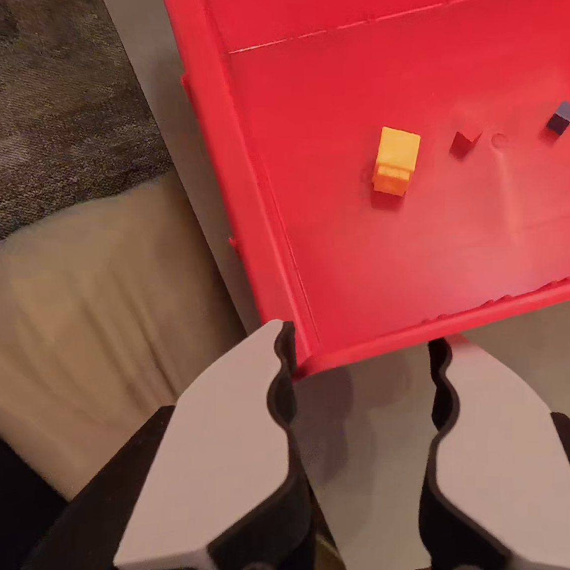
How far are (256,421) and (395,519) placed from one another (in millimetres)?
133

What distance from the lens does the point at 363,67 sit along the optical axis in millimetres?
241

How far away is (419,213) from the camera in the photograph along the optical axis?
211mm

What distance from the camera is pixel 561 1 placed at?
239 mm

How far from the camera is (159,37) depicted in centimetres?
27.3

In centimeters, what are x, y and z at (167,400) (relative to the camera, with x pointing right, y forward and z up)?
(-5.9, 22.1, -6.4)

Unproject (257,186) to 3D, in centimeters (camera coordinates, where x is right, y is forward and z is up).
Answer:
(-0.8, 17.7, 3.6)

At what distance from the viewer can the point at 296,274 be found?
0.670ft

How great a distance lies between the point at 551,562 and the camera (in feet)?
0.156

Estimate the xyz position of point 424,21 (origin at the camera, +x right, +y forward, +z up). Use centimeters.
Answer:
(8.2, 24.6, 14.2)

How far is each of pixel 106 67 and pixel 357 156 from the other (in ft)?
3.736

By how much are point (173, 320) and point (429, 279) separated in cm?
13.8

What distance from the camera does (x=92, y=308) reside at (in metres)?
0.240

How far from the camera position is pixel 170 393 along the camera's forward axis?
0.728ft

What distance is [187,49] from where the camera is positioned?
0.197 meters
